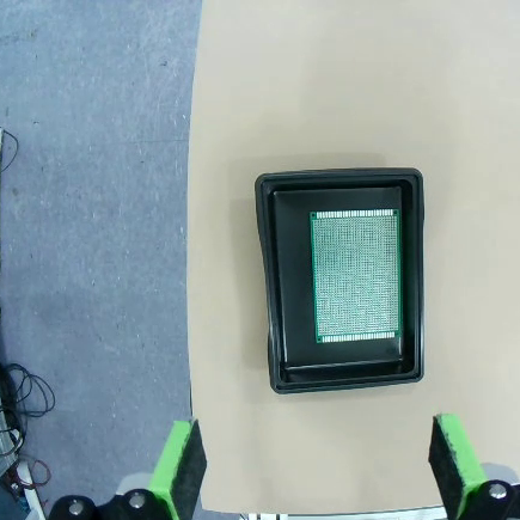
### The black tray at column 305, row 364 less wide than 6 cm?
No

